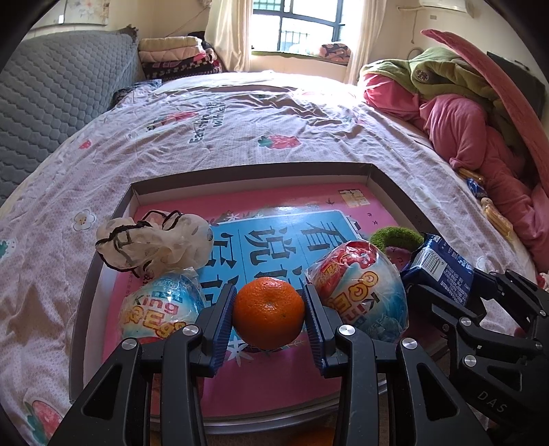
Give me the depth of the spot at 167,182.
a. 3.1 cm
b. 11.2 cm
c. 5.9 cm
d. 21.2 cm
d.
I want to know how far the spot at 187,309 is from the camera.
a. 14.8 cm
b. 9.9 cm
b.
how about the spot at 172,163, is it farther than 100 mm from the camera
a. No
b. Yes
b.
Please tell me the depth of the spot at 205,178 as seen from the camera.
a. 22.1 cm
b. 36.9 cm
a.
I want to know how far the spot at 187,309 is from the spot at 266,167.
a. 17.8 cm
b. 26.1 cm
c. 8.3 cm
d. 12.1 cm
a.
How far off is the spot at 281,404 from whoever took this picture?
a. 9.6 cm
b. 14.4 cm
a.
